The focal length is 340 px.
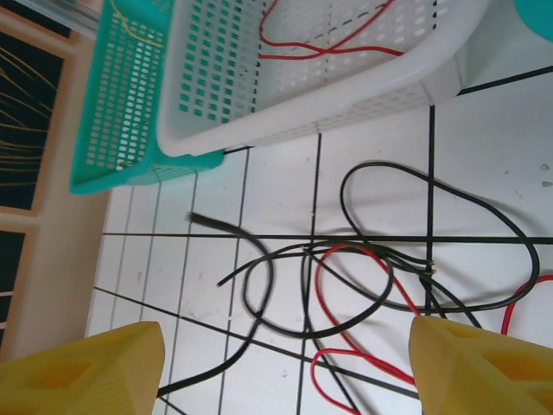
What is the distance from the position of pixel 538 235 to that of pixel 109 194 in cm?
73.3

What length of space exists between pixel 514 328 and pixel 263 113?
0.187 m

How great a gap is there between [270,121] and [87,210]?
624 mm

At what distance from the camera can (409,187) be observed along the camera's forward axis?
0.796 feet

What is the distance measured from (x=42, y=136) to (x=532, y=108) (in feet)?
2.462

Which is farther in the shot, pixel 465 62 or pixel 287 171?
pixel 287 171

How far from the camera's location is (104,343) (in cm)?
7.7

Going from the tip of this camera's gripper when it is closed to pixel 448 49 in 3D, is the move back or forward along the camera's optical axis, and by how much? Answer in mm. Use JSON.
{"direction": "forward", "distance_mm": 40}

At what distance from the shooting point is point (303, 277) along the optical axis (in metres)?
0.295

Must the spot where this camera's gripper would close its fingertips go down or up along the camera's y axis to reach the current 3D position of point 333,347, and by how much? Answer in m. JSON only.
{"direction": "down", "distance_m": 0.070}

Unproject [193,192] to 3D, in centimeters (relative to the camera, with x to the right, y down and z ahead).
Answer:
(-10.7, -2.4, 44.5)

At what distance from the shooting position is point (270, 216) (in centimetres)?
33.8

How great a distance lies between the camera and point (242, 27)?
36.0 cm

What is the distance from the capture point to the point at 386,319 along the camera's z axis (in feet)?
0.778

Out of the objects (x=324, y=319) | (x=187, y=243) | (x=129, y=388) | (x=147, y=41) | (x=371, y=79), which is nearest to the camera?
(x=129, y=388)

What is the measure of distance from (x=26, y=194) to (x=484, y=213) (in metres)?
0.722

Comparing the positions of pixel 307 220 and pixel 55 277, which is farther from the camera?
pixel 55 277

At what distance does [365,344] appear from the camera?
245 mm

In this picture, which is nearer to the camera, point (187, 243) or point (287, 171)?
point (287, 171)

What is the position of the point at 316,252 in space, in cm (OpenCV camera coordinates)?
(3.4, 3.4, 28.5)

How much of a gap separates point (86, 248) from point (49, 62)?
14.59 inches

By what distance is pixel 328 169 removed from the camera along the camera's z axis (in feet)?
0.973

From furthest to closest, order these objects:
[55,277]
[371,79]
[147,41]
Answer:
[55,277] > [147,41] > [371,79]

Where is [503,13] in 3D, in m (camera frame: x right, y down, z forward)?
(0.147, -0.128, 0.219)

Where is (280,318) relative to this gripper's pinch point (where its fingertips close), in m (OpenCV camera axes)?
(0.002, 0.062, 0.212)

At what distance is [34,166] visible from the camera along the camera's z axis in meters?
0.634

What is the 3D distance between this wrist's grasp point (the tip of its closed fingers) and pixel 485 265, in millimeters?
163
